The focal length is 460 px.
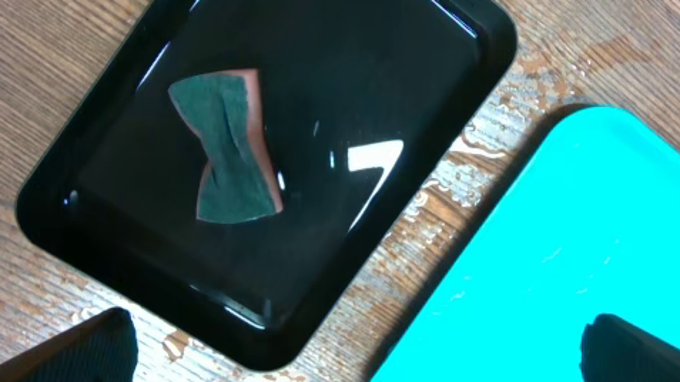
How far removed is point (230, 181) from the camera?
0.287 metres

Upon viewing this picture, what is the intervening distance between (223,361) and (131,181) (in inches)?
5.51

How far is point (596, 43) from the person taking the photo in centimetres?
31.8

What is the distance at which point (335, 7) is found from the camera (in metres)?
0.296

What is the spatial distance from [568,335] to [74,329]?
36.3 centimetres

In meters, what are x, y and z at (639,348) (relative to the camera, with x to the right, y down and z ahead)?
(0.050, 0.027, 0.076)

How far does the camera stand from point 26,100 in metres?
0.294

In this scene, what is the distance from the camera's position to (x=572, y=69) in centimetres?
32.0

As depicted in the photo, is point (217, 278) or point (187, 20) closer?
point (187, 20)

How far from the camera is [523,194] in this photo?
0.330 metres

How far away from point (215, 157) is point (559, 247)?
0.254 metres

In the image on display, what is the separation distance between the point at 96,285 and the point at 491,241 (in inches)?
10.79

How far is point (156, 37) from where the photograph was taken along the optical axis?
0.282m

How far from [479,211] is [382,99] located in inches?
4.26

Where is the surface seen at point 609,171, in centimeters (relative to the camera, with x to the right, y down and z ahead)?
(20.1, -1.4, 33.3)

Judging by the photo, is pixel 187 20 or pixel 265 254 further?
pixel 265 254

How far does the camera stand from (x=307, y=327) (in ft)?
1.070

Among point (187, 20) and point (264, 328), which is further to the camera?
point (264, 328)

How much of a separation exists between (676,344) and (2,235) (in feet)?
1.654

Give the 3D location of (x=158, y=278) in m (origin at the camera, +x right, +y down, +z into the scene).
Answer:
(-0.120, 0.058, 0.315)

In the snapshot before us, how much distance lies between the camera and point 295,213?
1.044ft
